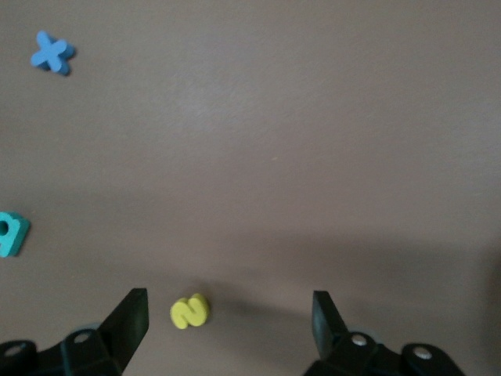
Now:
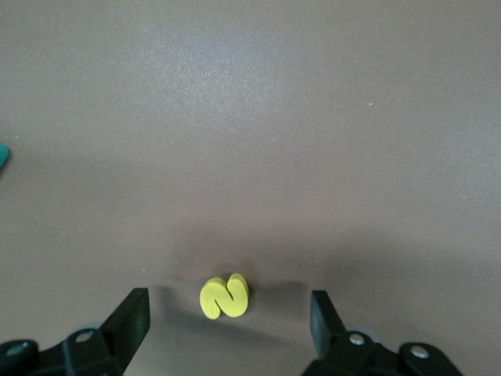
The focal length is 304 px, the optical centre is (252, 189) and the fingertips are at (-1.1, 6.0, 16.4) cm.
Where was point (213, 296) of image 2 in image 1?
[180, 312]
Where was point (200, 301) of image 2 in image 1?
[171, 316]
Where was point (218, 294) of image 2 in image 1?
[183, 311]
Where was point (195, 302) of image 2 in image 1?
[168, 317]
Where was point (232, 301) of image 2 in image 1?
[194, 315]
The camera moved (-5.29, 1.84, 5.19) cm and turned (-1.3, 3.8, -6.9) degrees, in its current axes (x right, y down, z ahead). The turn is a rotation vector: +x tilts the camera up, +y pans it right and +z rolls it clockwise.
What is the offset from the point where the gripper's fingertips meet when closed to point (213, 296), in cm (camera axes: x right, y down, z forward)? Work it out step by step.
In image 1: (180, 312)
Lens distortion: small
Without the rotation = (180, 312) rotated by (1.3, -3.8, 6.9) degrees = (145, 296)
Disparity in x = 145 - 213 = -68 px
Pixels from centre = 145 - 252 = -107 px
Depth = (focal length * move right - pixels from centre * move ahead) / disparity = (304 * (-5.29) - (-107) * 5.19) / (-68) = (-1608.16 - (-555.33)) / (-68) = -1052.83 / (-68) = 15.5 cm
Right of the camera = (x - centre x) * depth / focal length = (213 - 252) * 15.5 / 304 = -2.0 cm
Down from the camera = (y - centre y) * depth / focal length = (296 - 189) * 15.5 / 304 = 5.5 cm
From the fingertips = (right, down, depth) - fingertips = (-2.0, 5.5, 15.5) - (-1.1, 6.0, 16.4) = (-0.9, -0.5, -0.9) cm
If I closed now, would that point be between the fingertips? yes
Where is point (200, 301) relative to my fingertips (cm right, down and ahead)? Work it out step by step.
In image 1: (171, 316)
Lens distortion: small
Without the rotation = (171, 316) rotated by (1.3, -3.8, 6.9) degrees = (135, 299)
Disparity in x = 135 - 200 = -65 px
Pixels from centre = 135 - 252 = -117 px
Depth = (focal length * move right - pixels from centre * move ahead) / disparity = (304 * (-5.29) - (-117) * 5.19) / (-65) = (-1608.16 - (-607.23)) / (-65) = -1000.93 / (-65) = 15.4 cm
Right of the camera = (x - centre x) * depth / focal length = (200 - 252) * 15.4 / 304 = -2.6 cm
Down from the camera = (y - centre y) * depth / focal length = (301 - 189) * 15.4 / 304 = 5.7 cm
From the fingertips = (right, down, depth) - fingertips = (-2.6, 5.7, 15.4) - (-1.1, 6.0, 16.4) = (-1.5, -0.3, -1.0) cm
If I closed now, would that point be between the fingertips? yes
